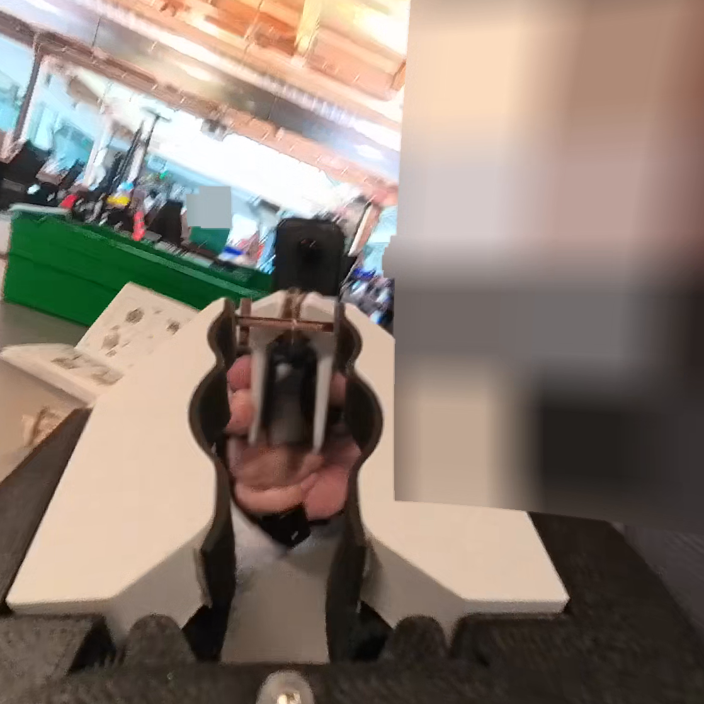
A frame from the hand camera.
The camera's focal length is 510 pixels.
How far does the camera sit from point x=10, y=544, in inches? ~2.5 inches
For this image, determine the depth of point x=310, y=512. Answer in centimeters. ~27.6 centimeters
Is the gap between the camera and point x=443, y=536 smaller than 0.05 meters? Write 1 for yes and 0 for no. 0
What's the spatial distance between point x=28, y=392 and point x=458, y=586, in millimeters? ~363 millimeters
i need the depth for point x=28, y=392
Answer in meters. ~0.333 meters
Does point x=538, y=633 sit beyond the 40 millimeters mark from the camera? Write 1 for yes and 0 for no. 1
